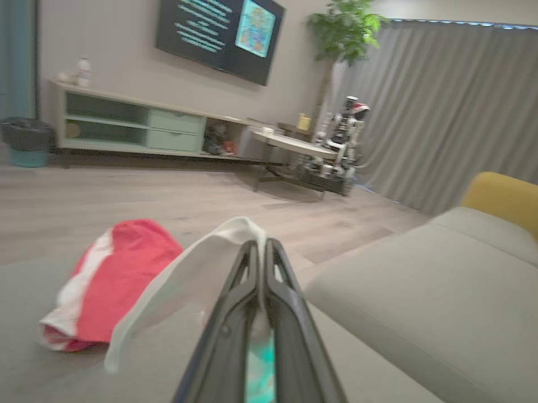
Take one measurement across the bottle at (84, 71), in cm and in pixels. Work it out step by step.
Real size ≈ 18.0 cm
Edges: (84, 57), (84, 87)
Size in the image = 87 - 57 = 30 px
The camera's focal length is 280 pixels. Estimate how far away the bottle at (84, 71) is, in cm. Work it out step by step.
Depth = focal length * real size / size in the image = 280 * 18.0 / 30 = 168.0 cm
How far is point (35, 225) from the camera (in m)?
1.151
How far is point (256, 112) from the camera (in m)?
3.078
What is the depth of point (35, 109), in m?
1.814
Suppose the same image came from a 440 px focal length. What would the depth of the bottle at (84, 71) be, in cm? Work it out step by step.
Depth = focal length * real size / size in the image = 440 * 18.0 / 30 = 264.0 cm
